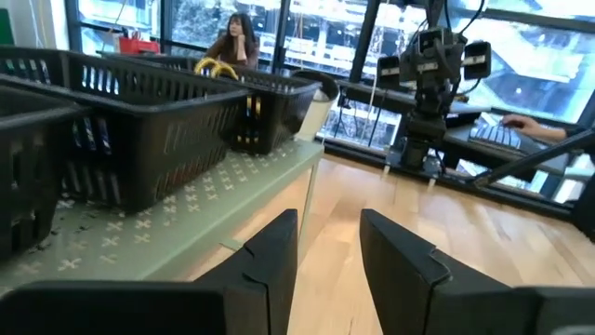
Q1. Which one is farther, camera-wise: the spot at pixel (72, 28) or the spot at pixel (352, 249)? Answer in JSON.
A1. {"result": "spot at pixel (72, 28)"}

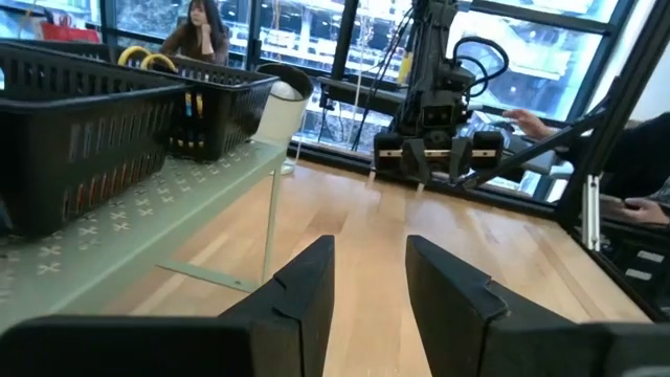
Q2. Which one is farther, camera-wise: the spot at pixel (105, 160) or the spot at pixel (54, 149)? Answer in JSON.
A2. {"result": "spot at pixel (105, 160)"}

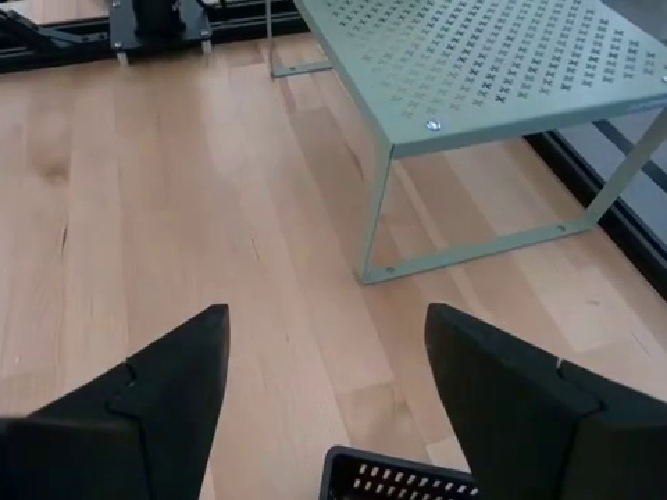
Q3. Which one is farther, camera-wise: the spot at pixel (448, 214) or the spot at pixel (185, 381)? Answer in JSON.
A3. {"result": "spot at pixel (448, 214)"}

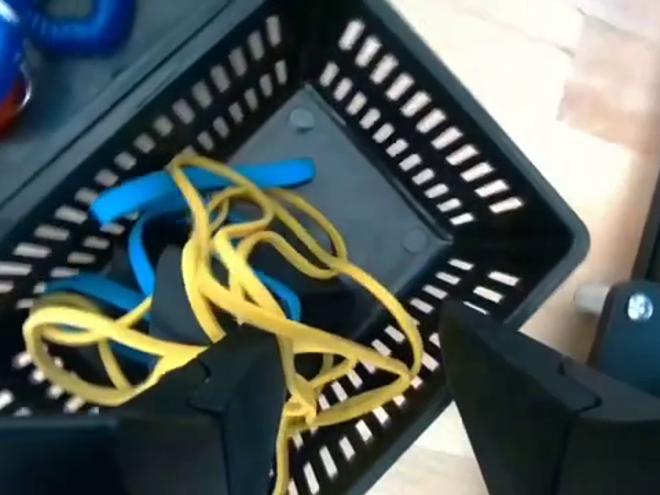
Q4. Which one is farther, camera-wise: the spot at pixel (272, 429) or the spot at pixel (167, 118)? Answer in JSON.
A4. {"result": "spot at pixel (167, 118)"}

